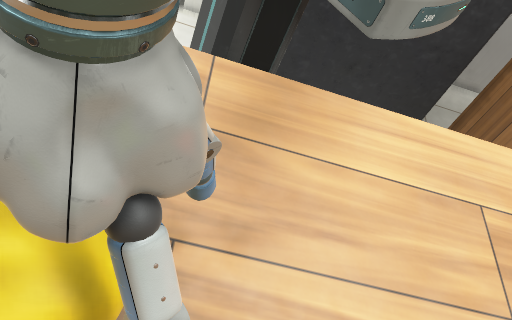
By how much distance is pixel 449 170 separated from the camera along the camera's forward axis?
510 millimetres

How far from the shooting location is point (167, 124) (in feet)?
0.532

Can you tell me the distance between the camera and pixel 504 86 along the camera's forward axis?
169.0 centimetres

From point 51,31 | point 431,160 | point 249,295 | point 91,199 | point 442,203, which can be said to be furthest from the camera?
point 431,160

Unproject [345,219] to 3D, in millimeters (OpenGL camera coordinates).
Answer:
(78, -52, -421)

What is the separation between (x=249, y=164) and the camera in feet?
1.396

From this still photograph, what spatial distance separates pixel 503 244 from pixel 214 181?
0.310 metres

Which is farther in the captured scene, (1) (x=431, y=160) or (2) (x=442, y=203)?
(1) (x=431, y=160)

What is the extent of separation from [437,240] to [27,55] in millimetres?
395

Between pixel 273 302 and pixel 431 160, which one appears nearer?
pixel 273 302

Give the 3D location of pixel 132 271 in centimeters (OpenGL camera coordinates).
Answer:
(-4.7, -4.2, -18.3)

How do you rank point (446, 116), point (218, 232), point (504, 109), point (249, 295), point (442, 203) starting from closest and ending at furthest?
point (249, 295), point (218, 232), point (442, 203), point (504, 109), point (446, 116)

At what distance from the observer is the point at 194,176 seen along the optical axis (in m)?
0.186

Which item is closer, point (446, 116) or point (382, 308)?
point (382, 308)

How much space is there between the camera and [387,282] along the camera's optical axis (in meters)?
0.394

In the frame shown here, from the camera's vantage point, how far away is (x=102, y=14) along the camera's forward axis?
0.126 m

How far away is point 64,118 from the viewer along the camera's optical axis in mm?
144

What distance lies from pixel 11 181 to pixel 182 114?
5.7 cm

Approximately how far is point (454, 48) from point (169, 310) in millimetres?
1595

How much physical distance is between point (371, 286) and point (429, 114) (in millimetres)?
1846

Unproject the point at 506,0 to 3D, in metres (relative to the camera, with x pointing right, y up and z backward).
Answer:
(0.746, 0.475, -1.437)

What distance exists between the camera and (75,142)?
0.489ft

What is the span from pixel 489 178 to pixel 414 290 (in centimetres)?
19.6
